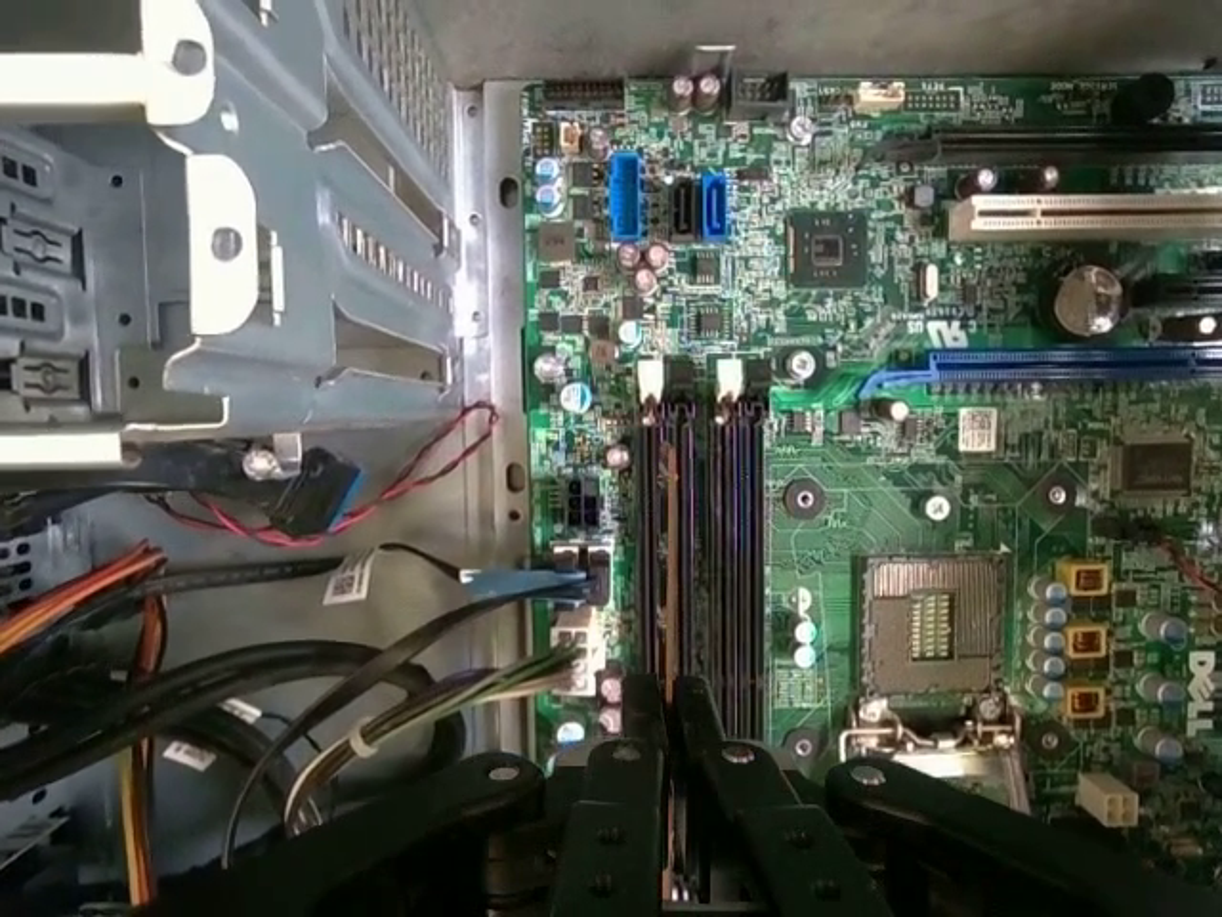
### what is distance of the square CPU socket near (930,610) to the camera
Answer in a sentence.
The camera is separated from the square CPU socket near (930,610) by 8.8 inches.

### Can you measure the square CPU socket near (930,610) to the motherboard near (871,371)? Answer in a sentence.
The 3D distance between the square CPU socket near (930,610) and the motherboard near (871,371) comes to 2.9 inches.

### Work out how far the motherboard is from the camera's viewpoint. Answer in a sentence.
The distance from the camera to the motherboard is 8.6 inches.

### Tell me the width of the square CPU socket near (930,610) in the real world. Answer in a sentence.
A grasp on the square CPU socket near (930,610) requires a jaw opening of about 1.6 inches.

